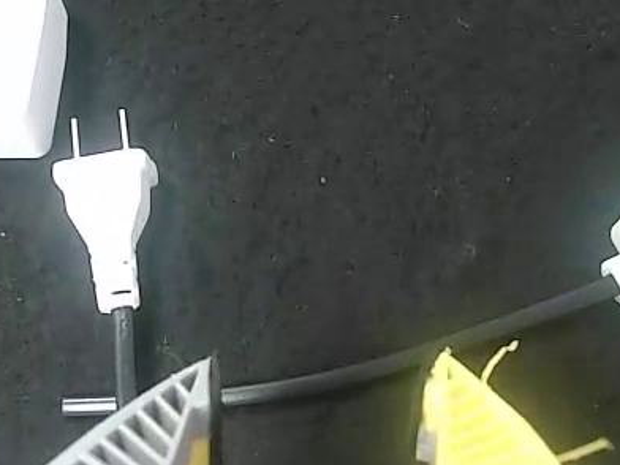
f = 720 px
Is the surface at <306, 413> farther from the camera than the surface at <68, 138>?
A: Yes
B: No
B
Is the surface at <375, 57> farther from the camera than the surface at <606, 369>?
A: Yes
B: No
A
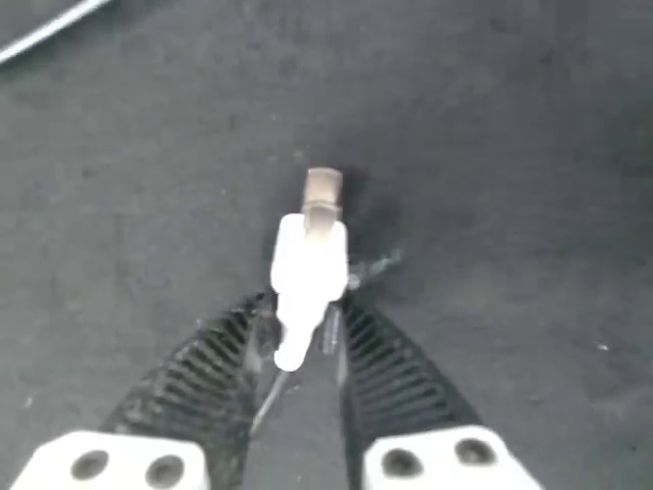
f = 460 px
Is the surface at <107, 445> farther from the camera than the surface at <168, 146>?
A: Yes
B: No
B
